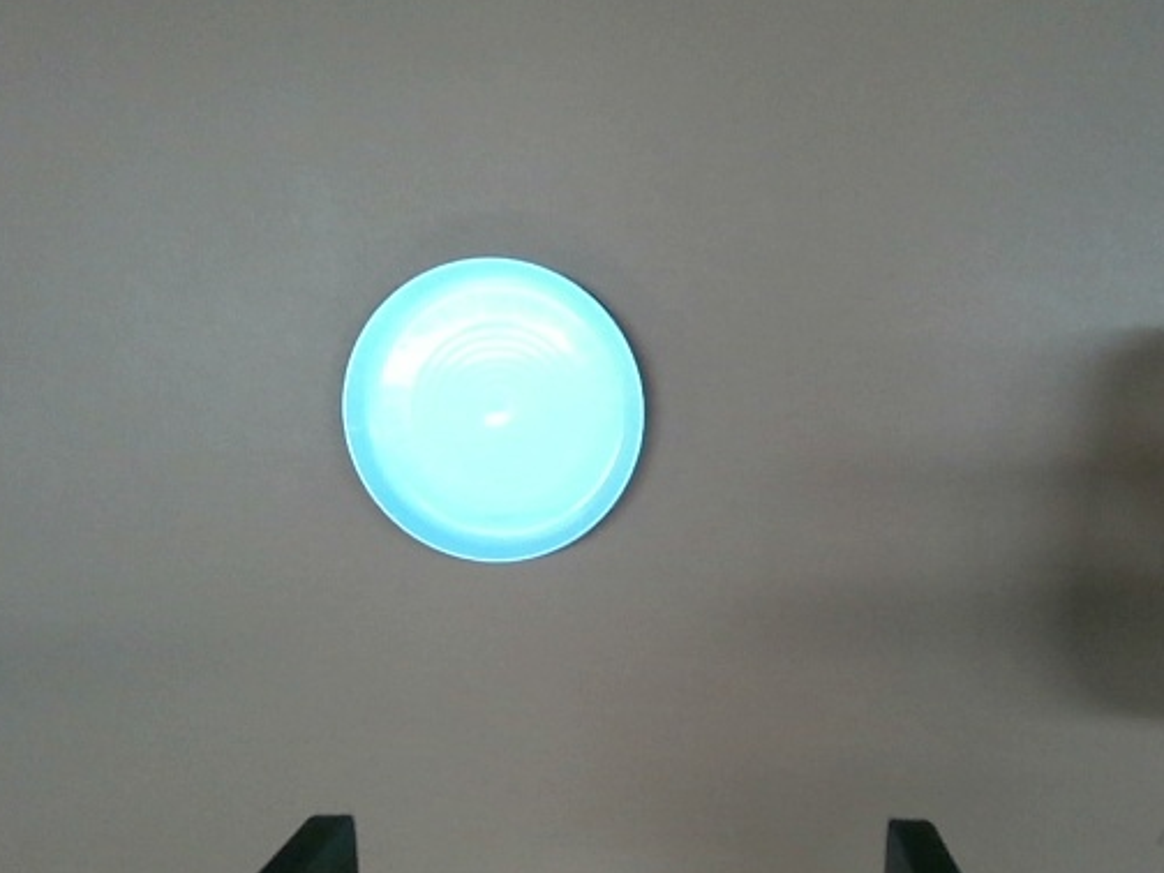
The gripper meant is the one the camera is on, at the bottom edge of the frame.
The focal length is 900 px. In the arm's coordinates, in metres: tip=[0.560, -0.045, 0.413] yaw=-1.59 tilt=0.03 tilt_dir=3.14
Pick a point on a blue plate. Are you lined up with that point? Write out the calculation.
Blue plate: pixel (493, 396)
Spot straight below the gripper: (661, 552)
Gap right in the image ≈ -0.104 m
Gap up in the image ≈ 0.101 m
Image right, in the arm's axes = (cos(yaw), sin(yaw)) = (cos(-1.59), sin(-1.59)) = (-0.019, -1.000)
Image up, in the arm's axes = (-sin(yaw), cos(yaw)) = (1.000, -0.019)
Move = gap right * image right + gap up * image up = -0.104 * (-0.019, -1.000) + 0.101 * (1.000, -0.019) = (0.103, 0.102) m
Target = tip + move = (0.560, -0.045) + (0.103, 0.102) = (0.663, 0.057) m
Length of the move = sqrt(0.103^2 + 0.102^2) = 0.145 m
Lined up (within 0.02 m)? 0.145 >= 0.02, so no
